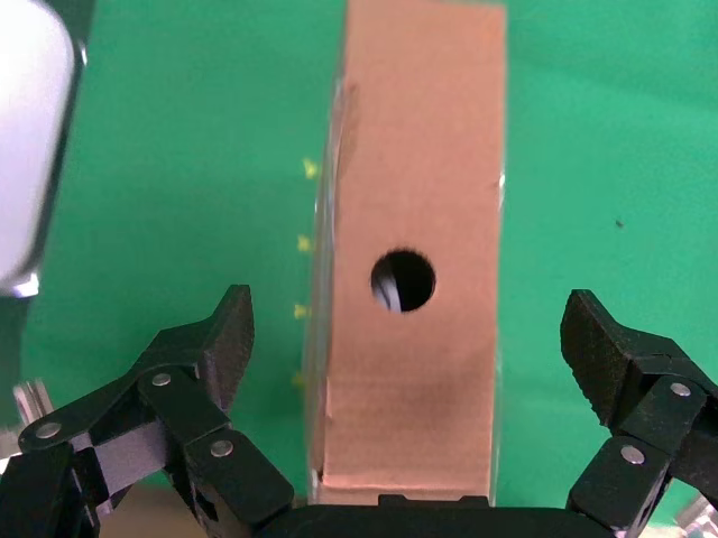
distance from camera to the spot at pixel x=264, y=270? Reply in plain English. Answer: Looking through the camera, the spot at pixel x=264, y=270 is about 370 millimetres away.
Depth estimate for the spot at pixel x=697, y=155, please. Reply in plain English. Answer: The spot at pixel x=697, y=155 is at a depth of 401 millimetres.
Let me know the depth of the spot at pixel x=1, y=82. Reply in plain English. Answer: The image puts the spot at pixel x=1, y=82 at a depth of 367 millimetres.
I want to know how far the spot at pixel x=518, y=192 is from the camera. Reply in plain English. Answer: The camera's distance to the spot at pixel x=518, y=192 comes out to 390 millimetres.
